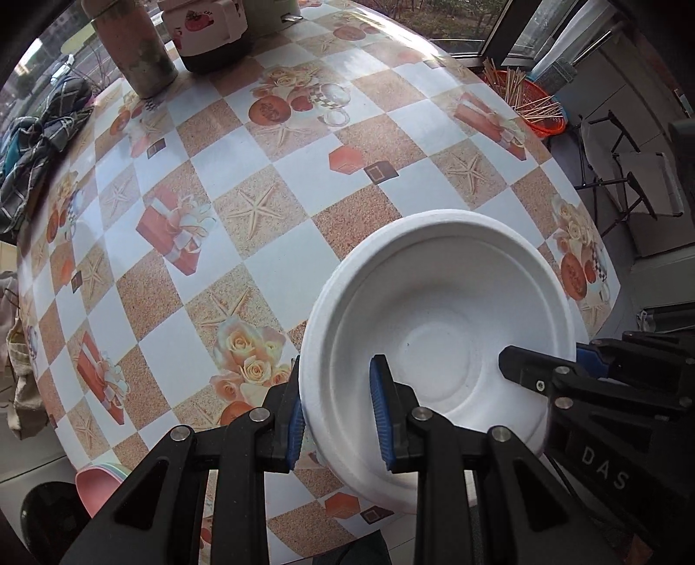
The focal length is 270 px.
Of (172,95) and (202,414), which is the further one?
(172,95)

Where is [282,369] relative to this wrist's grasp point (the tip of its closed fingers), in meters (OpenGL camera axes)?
(-0.043, -0.019, -0.061)

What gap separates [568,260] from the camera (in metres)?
0.205

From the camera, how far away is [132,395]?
0.593 feet

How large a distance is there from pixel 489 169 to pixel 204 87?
13.55 inches

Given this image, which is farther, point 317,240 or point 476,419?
point 317,240

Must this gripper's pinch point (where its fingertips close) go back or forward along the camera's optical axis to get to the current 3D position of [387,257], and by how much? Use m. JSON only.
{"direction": "back", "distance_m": 0.026}

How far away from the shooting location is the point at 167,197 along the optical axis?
0.203m

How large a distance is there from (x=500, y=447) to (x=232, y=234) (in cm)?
21.8

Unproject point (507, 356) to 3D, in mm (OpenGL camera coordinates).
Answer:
(87, -31, -117)

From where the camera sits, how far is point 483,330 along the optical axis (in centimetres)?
13.0

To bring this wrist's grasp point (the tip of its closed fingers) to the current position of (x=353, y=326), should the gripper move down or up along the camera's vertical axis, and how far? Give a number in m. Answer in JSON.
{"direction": "up", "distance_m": 0.022}

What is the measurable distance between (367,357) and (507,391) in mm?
81

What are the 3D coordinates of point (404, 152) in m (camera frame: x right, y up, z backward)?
(0.059, 0.133, -0.216)

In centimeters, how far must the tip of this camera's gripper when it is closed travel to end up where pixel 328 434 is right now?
4.4

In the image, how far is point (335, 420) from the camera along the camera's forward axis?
97 mm

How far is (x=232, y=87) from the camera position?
0.221m

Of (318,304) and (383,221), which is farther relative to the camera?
(383,221)

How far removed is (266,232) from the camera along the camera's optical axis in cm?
20.2

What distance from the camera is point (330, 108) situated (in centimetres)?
21.9

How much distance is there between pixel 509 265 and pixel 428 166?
14.9 centimetres

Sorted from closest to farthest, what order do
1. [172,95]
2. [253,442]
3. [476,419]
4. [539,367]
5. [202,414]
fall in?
[253,442]
[539,367]
[476,419]
[202,414]
[172,95]

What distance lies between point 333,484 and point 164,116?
42.8 centimetres

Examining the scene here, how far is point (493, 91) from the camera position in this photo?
0.227m

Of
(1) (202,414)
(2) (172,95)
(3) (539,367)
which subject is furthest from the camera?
(2) (172,95)

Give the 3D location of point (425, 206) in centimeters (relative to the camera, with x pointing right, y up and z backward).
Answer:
(7.2, 7.7, -21.0)

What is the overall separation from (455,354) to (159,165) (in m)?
0.312
